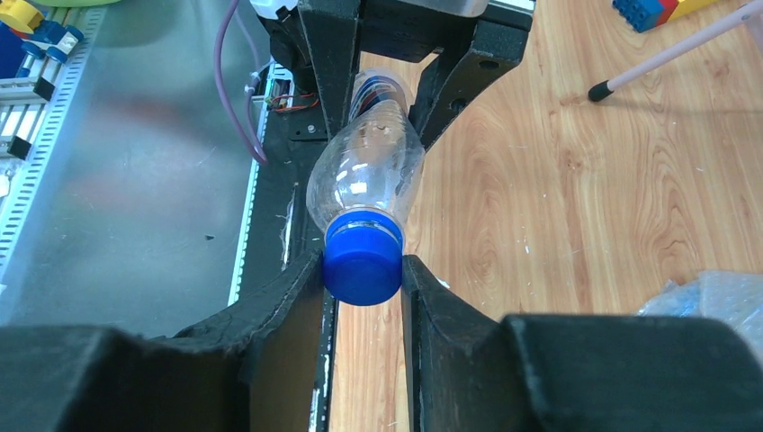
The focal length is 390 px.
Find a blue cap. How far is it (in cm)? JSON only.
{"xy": [363, 251], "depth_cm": 13.0}
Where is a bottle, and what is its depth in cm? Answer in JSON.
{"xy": [363, 180], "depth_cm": 16.1}
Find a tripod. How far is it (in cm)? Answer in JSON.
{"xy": [711, 33], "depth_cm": 36.5}
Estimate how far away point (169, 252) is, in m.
0.494
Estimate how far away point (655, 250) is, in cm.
41.2
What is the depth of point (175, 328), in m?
0.457
